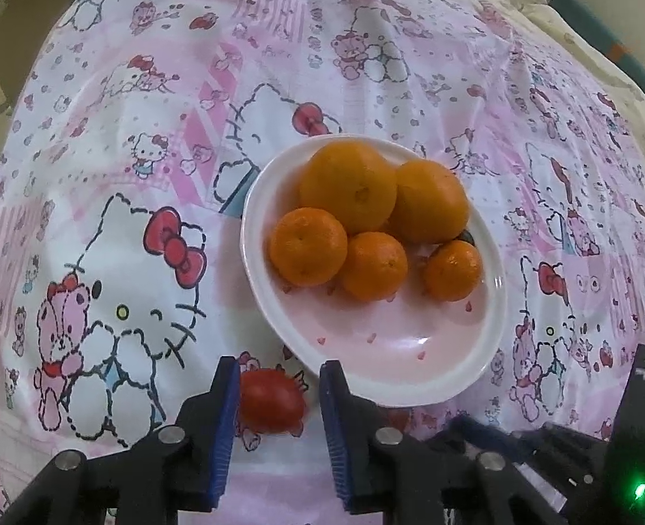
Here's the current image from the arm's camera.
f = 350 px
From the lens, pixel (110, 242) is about 16.7 centimetres away.
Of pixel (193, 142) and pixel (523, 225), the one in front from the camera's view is pixel (193, 142).
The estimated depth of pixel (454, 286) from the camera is 22.3 centimetres.
